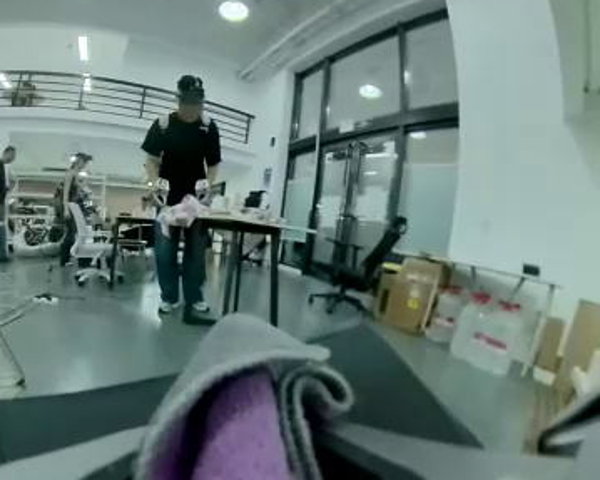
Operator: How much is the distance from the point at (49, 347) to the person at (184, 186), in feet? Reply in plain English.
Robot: A straight line from the point at (49, 347) to the person at (184, 186) would be 5 feet long.
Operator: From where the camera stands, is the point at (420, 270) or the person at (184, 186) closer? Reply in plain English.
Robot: Of the person at (184, 186) and the point at (420, 270), the one nearer the lens is the person at (184, 186).
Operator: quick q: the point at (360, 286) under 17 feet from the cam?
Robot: Yes
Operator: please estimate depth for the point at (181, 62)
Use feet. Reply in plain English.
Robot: The point at (181, 62) sits 16 feet from the camera.
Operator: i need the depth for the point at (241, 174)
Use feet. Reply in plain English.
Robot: Seen from the camera, the point at (241, 174) lies at a depth of 21 feet.
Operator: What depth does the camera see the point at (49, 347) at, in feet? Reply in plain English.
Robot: The camera is separated from the point at (49, 347) by 3 feet.
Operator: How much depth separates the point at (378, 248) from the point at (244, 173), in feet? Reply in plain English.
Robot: The point at (244, 173) sits deeper in the scene than the point at (378, 248), by 12 feet.
